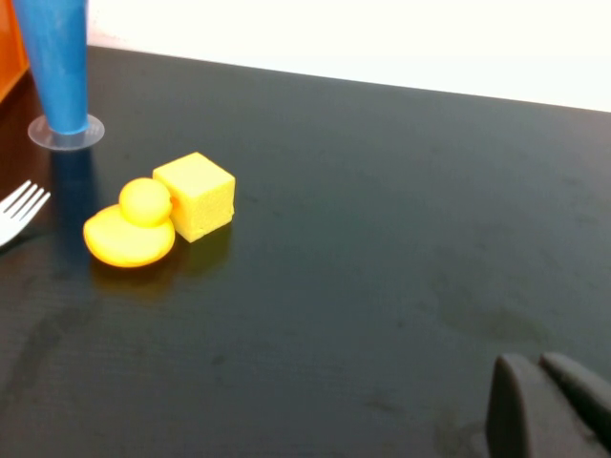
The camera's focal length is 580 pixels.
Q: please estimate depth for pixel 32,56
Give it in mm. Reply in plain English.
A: 382 mm, roughly.
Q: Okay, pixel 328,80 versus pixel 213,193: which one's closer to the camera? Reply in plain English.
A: Pixel 213,193.
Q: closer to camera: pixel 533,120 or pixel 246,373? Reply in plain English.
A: Pixel 246,373 is closer.
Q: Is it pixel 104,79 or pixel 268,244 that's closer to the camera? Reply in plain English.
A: Pixel 268,244 is closer.
